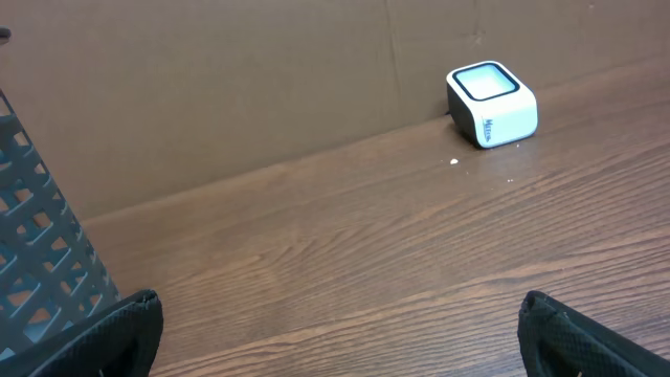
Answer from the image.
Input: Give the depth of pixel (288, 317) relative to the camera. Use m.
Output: Approximately 0.313 m.
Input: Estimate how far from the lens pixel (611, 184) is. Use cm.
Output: Approximately 35.4 cm.
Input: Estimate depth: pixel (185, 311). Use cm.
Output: Approximately 35.2 cm.
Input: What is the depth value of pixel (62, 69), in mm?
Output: Approximately 524 mm.
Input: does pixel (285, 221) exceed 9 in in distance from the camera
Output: Yes.
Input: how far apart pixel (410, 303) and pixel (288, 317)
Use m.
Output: Approximately 0.112 m.
